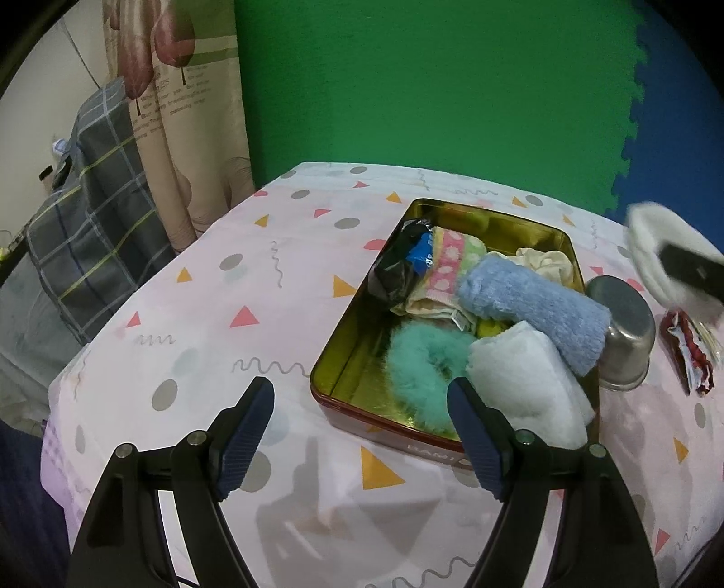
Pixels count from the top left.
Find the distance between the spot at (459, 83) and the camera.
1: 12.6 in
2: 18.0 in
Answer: 1
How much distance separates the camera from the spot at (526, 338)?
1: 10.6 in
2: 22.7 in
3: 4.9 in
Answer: 3
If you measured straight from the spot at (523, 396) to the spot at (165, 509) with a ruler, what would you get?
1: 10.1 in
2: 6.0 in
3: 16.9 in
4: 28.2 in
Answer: 1
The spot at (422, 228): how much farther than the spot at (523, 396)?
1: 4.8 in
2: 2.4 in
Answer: 1
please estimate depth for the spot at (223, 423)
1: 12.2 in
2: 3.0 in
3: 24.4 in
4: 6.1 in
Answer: 2
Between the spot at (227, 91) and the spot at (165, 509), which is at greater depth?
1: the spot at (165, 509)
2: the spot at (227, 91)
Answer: 2
